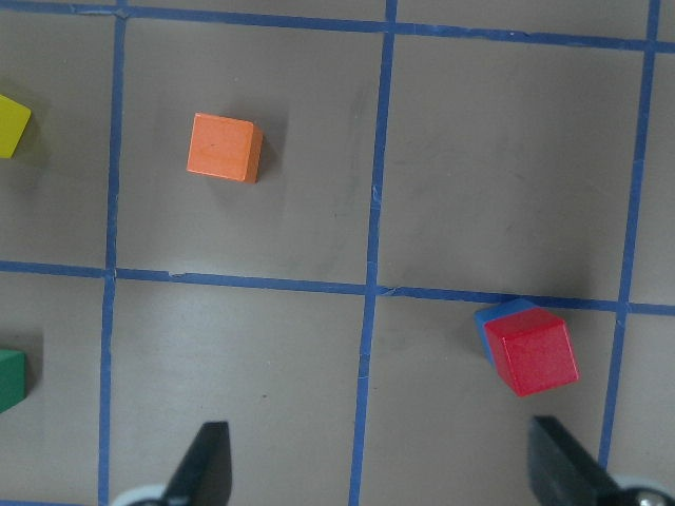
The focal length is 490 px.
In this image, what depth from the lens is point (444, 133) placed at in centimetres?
44.4

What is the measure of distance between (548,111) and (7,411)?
0.58 meters

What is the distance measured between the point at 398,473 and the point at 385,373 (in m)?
0.10

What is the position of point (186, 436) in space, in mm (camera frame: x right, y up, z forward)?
(-147, -177, 470)

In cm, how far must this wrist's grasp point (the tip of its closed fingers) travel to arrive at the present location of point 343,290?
29.8

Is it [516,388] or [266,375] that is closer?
[516,388]

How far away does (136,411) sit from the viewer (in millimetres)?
469

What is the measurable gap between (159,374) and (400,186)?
11.32 inches

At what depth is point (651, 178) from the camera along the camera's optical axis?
445mm

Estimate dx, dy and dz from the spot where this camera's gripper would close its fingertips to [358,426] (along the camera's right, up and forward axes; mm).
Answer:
(6, -108, 308)

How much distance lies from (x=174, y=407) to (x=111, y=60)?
1.070 feet

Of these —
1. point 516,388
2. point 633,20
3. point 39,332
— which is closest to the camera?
point 516,388

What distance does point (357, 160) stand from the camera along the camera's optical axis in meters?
0.45

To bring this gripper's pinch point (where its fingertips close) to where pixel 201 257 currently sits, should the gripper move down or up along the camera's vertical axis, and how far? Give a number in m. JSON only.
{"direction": "up", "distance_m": 0.053}

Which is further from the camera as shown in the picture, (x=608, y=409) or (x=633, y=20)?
(x=608, y=409)

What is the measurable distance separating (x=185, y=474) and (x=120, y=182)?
39.1 centimetres

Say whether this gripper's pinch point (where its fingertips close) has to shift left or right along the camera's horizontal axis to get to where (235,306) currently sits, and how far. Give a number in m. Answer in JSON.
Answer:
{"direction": "left", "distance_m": 0.109}

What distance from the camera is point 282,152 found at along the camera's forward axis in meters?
0.45

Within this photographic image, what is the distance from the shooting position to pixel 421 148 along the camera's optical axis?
0.45 m

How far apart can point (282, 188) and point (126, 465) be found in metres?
0.31

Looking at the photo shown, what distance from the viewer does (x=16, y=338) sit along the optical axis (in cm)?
46.4

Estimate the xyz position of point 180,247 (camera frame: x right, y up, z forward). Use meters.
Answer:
(-0.147, 0.005, 0.455)

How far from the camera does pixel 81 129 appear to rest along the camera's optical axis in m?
0.45

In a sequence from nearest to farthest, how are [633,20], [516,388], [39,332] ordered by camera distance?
1. [516,388]
2. [633,20]
3. [39,332]

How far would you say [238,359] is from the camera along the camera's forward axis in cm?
46.3

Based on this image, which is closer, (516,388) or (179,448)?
(516,388)

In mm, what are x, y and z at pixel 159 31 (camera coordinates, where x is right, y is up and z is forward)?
(-161, 199, 439)
